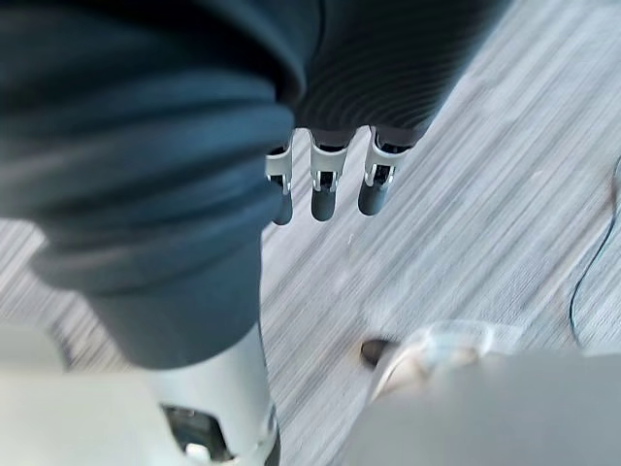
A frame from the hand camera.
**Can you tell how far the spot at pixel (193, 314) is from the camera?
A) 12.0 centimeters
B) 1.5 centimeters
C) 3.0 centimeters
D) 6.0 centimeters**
D) 6.0 centimeters

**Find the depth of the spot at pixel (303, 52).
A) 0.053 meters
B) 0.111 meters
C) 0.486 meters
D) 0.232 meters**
A) 0.053 meters

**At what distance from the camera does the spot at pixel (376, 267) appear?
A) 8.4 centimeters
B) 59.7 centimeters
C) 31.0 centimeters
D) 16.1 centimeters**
B) 59.7 centimeters

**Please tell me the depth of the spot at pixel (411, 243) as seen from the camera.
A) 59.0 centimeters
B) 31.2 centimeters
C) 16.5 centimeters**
A) 59.0 centimeters

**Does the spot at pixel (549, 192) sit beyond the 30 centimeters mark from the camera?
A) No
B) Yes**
B) Yes

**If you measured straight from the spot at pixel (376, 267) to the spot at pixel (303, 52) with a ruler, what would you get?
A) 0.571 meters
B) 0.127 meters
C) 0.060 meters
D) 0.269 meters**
A) 0.571 meters

